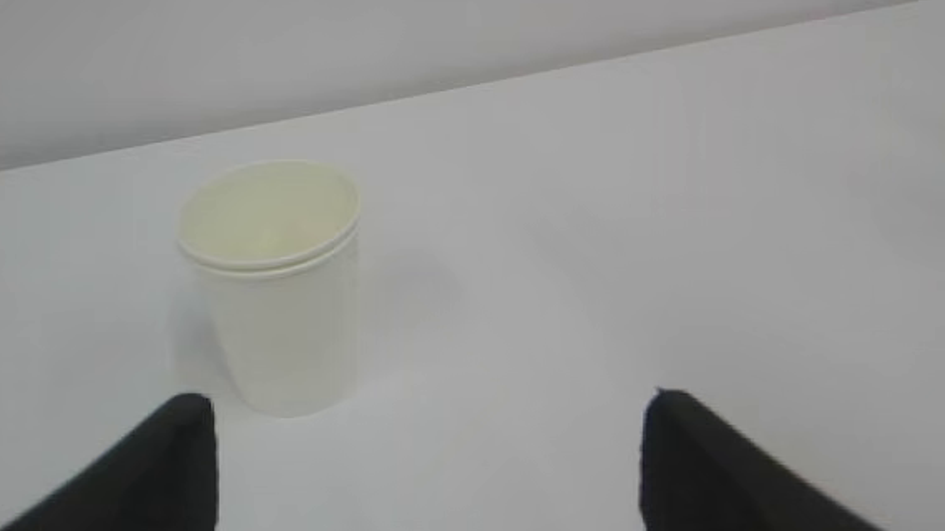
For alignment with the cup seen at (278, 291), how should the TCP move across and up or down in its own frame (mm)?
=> Shift 52mm to the left and 45mm down.
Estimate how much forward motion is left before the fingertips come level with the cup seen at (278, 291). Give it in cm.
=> The cup seen at (278, 291) is 16.4cm ahead.
